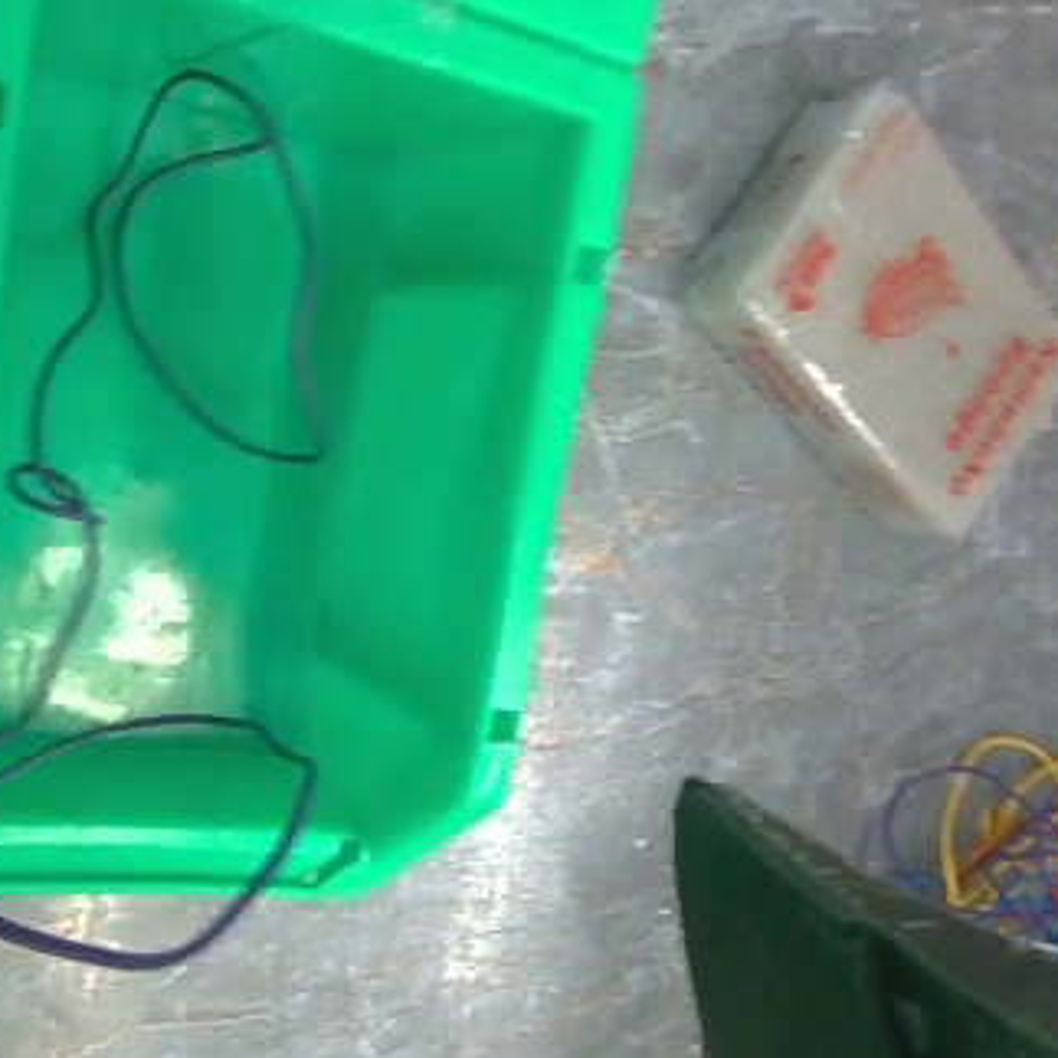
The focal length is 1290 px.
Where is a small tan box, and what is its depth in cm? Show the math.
Pixel: (859, 283)
Edge pixels: (787, 414), (987, 225)
Size in pixels = √((987 - 787)² + (414 - 225)²) = 275 px
Actual size ≈ 7.2 cm
Distance = focal length · actual size / size in pixels = 1290 · 7.2 / 275 = 33.8 cm
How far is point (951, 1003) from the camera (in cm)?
8.5
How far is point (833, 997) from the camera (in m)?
0.101
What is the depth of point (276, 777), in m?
0.300
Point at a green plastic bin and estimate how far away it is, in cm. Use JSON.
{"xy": [352, 601], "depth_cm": 29.7}
